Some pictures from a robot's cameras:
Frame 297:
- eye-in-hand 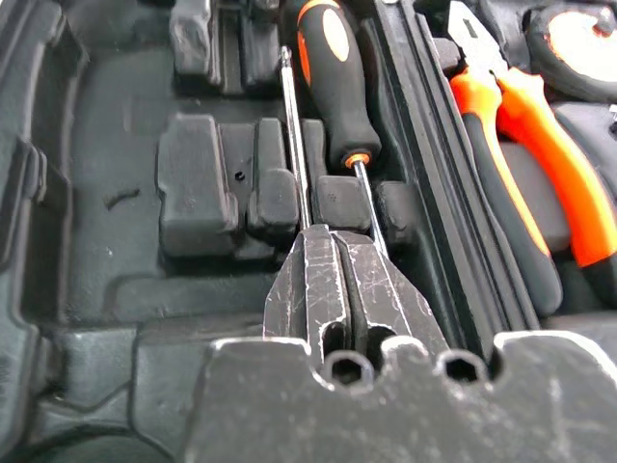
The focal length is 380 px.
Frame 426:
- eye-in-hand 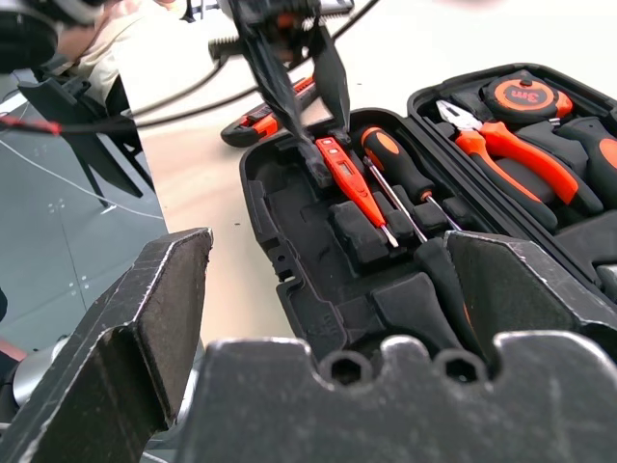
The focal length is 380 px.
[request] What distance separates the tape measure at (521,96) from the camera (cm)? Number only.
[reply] 30.8
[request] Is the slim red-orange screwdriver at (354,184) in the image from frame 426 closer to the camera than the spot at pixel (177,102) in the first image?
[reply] no
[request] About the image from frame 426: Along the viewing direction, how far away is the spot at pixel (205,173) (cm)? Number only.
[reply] 34.1
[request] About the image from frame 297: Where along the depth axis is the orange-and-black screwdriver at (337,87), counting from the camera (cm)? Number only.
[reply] 14.5
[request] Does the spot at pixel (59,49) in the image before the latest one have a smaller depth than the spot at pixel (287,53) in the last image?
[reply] yes
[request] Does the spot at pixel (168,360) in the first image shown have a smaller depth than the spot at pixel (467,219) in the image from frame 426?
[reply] yes
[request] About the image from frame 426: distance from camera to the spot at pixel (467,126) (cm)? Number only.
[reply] 29.7
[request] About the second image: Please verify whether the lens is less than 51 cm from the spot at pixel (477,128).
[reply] yes
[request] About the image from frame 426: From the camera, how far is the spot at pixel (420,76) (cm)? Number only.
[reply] 40.0
